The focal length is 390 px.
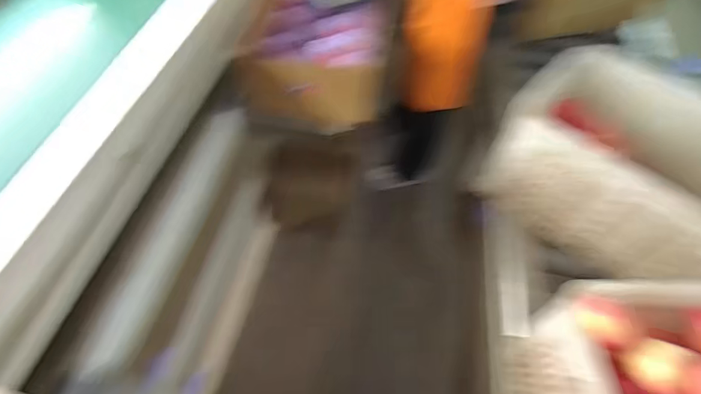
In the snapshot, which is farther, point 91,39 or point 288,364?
point 91,39

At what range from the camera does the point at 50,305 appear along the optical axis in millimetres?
523

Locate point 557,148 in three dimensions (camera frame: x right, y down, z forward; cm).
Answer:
(43.2, -10.1, 83.1)

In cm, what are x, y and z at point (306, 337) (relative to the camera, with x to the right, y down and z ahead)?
(-11.8, 36.9, 101.2)

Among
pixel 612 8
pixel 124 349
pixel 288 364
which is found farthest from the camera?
pixel 612 8

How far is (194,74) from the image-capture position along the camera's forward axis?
28.66 inches

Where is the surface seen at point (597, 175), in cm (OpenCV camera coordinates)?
(49.3, -4.3, 79.9)

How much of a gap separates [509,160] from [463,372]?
68.3cm

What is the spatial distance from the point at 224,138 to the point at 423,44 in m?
0.577

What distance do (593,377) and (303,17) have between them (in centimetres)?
99.3

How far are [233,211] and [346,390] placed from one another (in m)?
0.605

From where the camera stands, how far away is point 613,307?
579 millimetres

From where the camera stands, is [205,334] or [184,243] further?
[205,334]

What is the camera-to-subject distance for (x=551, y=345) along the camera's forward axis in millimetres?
651

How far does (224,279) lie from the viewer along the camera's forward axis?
1.161m

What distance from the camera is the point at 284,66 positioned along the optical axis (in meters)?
0.933

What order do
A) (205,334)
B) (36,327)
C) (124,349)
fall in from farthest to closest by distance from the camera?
(205,334), (124,349), (36,327)

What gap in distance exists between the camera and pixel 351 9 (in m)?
1.057

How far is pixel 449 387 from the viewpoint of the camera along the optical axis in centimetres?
119.2

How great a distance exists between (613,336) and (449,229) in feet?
3.053

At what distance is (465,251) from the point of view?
1424mm

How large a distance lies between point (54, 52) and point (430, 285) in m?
1.382

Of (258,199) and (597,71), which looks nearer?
(597,71)
